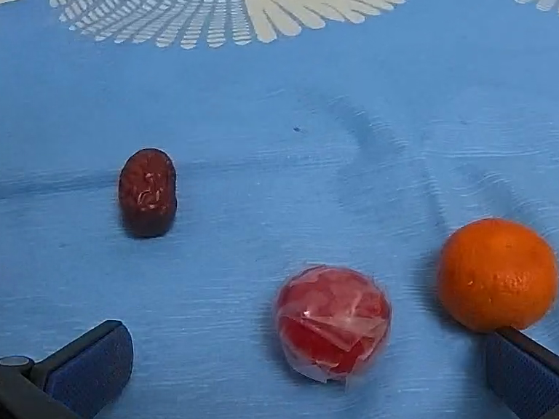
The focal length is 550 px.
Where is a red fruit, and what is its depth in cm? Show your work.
Position in the image: (333, 318)
Endpoints: (276, 323), (389, 323)
Size in pixels = 389 − 276 = 113 px
Real size ≈ 3.0 cm
Depth = focal length × real size / size in pixels = 550 × 3.0 / 113 = 14.6 cm
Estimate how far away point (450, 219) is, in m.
0.186
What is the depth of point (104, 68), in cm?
27.1
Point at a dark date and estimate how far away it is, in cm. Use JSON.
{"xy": [147, 184], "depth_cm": 18.2}
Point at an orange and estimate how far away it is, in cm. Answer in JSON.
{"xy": [498, 270], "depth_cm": 14.4}
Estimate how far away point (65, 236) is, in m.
0.181
